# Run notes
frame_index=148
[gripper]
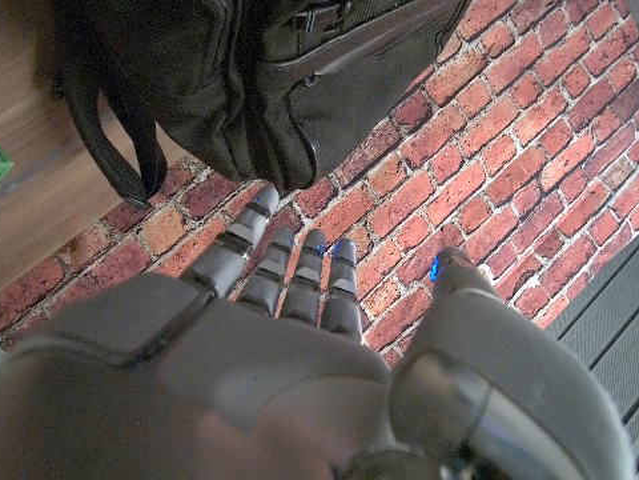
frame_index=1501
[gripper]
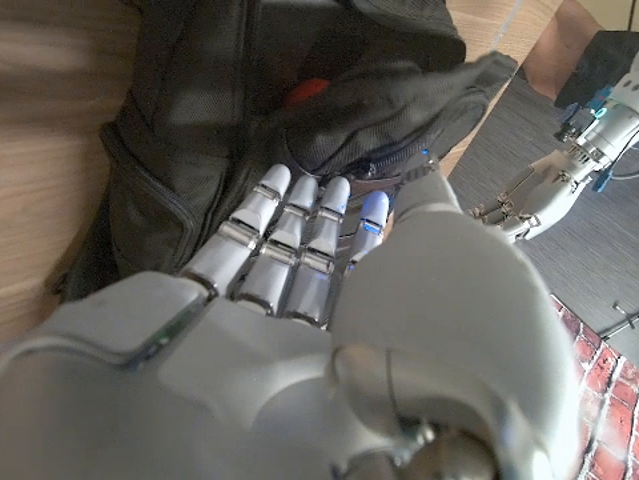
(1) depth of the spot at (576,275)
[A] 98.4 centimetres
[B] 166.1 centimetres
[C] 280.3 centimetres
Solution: B
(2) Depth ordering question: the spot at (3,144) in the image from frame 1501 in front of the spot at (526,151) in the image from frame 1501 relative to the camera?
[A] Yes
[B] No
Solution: A
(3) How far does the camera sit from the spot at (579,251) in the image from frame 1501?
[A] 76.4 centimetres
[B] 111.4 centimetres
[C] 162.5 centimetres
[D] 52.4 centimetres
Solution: C
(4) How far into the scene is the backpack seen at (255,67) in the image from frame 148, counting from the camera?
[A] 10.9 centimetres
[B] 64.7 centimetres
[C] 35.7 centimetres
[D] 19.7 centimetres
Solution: D
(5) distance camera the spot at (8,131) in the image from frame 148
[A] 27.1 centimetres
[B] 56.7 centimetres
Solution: A
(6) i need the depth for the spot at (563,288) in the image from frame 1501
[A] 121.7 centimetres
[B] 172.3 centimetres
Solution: B
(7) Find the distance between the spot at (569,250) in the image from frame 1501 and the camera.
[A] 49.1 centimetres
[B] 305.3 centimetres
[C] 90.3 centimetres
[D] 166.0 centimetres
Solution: D
